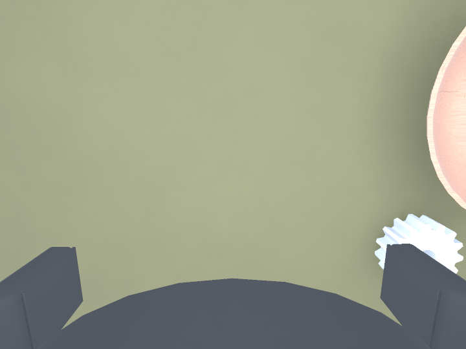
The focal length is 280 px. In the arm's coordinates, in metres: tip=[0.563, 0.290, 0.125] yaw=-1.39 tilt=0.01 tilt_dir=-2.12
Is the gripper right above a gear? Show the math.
Gear: pixel (422, 239)
Going straight down, the gripper lands at: (230, 191)
Gap right in the image ≈ 0.123 m
Gap up in the image ≈ -0.028 m
Image right, in the arm's axes = (cos(yaw), sin(yaw)) = (cos(-1.39), sin(-1.39)) = (0.180, -0.984)
Image up, in the arm's axes = (-sin(yaw), cos(yaw)) = (0.984, 0.180)
Move = gap right · image right + gap up · image up = 0.123 · (0.180, -0.984) + (-0.028) · (0.984, 0.180) = (-0.005, -0.126) m
New position = tip + move = (0.563, 0.290) + (-0.005, -0.126) = (0.558, 0.164) m
Length of the move = √((-0.005)² + (-0.126)²) = 0.126 m
Lined up (within 0.02 m)? 0.126 ≥ 0.02, so no
